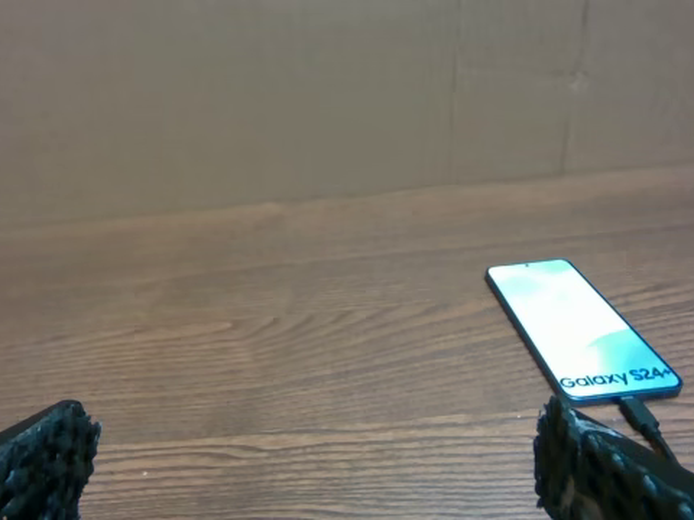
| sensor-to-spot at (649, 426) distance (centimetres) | 28.0 |
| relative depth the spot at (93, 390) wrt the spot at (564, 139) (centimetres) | -26.8 |
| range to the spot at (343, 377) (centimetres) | 33.8 |
